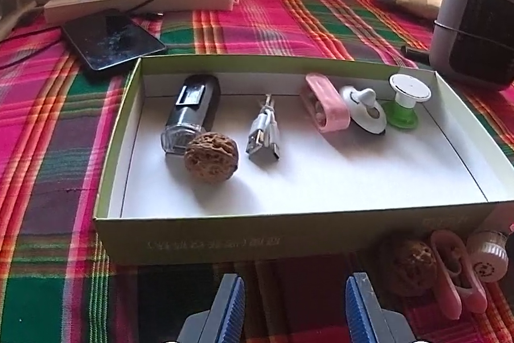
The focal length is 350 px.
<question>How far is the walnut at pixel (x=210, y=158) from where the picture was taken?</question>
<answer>Roughly 181 millimetres.</answer>
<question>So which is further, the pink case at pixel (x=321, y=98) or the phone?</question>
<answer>The phone.</answer>
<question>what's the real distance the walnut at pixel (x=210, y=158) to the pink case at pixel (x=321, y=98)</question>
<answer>Roughly 94 millimetres.</answer>
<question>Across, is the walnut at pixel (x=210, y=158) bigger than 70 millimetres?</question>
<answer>No.</answer>
